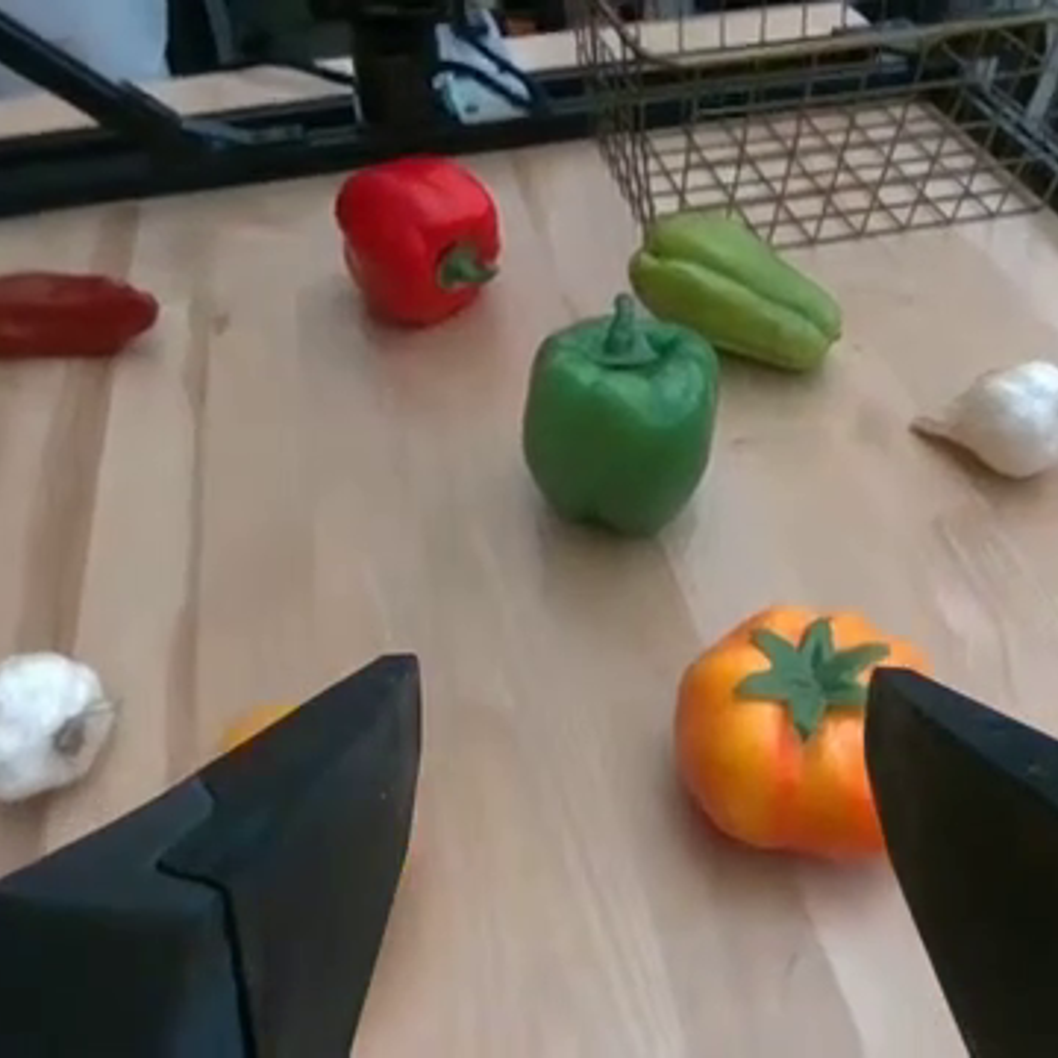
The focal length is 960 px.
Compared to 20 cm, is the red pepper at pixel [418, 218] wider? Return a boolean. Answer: false
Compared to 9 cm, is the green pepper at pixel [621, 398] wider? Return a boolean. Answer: false
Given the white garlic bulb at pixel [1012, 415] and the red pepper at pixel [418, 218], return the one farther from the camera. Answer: red pepper
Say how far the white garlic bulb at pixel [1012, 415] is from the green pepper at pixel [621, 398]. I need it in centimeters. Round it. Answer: 17
